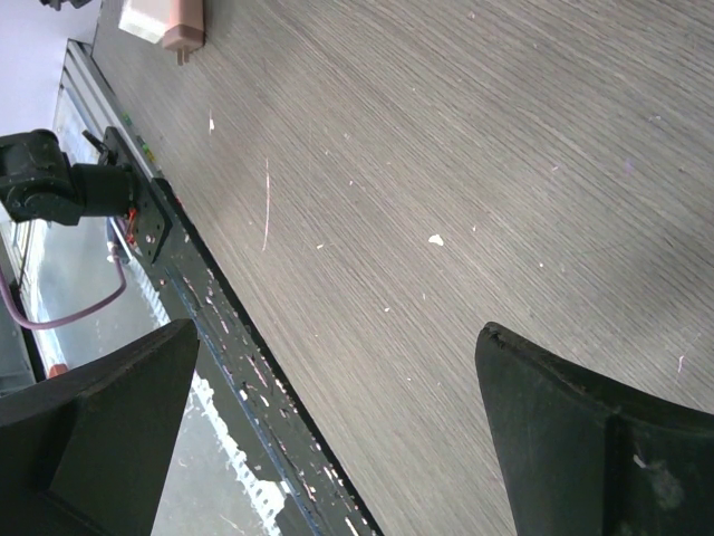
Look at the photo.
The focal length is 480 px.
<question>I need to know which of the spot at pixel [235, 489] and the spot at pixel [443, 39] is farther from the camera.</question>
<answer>spot at pixel [235, 489]</answer>
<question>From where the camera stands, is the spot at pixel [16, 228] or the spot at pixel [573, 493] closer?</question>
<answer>spot at pixel [573, 493]</answer>
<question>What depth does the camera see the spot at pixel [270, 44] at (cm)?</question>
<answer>40.1</answer>
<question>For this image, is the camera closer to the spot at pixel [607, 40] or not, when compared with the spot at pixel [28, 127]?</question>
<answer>Yes</answer>
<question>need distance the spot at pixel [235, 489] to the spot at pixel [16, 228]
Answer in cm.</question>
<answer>86.3</answer>
